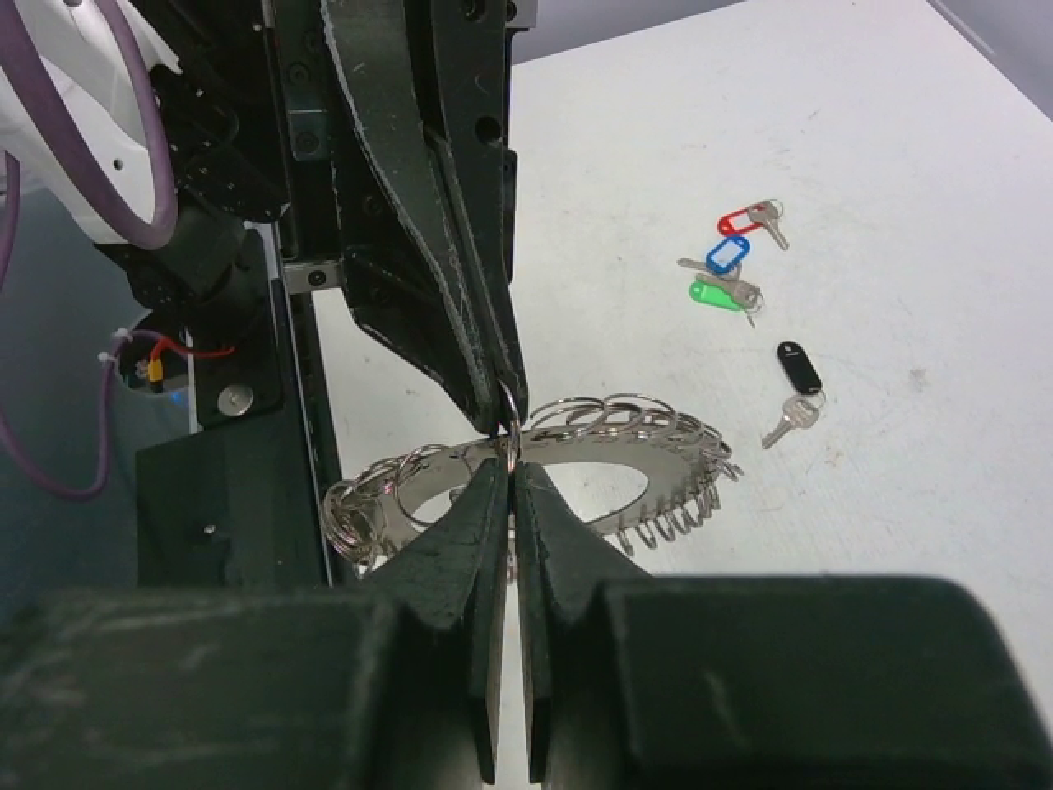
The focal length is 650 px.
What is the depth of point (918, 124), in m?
0.608
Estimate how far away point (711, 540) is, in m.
0.445
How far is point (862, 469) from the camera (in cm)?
45.8
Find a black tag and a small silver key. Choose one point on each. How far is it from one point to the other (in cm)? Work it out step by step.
Black tag: at (792, 354), depth ≈ 50.2 cm
Small silver key: at (798, 410), depth ≈ 48.3 cm
Offset in the image plane ≈ 4.3 cm
Depth offset = 50.2 − 48.3 = 1.9 cm
Total distance = √(offset in the image plane² + depth offset²) = √(4.3² + 1.9²) = 4.7 cm
